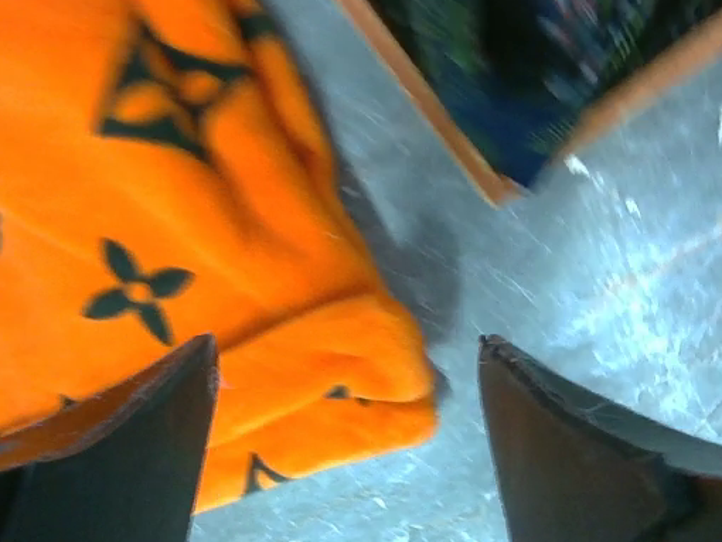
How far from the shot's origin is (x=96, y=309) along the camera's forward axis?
251 millimetres

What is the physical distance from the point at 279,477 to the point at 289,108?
0.17m

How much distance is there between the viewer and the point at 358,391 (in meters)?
0.22

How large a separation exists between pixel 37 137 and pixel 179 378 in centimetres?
15.7

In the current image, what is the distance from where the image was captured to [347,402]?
238 mm

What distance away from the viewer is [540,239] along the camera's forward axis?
0.21m

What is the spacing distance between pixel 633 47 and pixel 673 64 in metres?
0.01

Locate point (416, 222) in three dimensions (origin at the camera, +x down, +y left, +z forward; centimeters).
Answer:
(-1.9, -2.2, 22.0)

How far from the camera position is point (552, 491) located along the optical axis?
0.318 feet

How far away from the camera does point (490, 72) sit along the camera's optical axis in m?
0.14

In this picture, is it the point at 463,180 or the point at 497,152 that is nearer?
the point at 497,152

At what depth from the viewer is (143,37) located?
20.0 cm

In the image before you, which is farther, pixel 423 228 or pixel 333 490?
pixel 333 490

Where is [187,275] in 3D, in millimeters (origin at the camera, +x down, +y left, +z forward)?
(2, 73, 231)

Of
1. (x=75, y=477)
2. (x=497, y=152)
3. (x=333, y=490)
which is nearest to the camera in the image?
(x=75, y=477)

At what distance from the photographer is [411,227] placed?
22.1cm

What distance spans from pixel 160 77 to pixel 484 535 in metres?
0.24

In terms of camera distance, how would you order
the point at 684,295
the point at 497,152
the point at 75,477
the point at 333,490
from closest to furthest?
the point at 75,477 → the point at 497,152 → the point at 684,295 → the point at 333,490

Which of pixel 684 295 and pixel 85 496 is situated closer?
pixel 85 496

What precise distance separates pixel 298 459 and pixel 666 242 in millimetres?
180

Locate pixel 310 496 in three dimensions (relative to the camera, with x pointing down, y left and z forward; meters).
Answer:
(0.115, 0.026, 0.277)

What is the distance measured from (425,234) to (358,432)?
0.302 ft

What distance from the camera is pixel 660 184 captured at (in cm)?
19.3
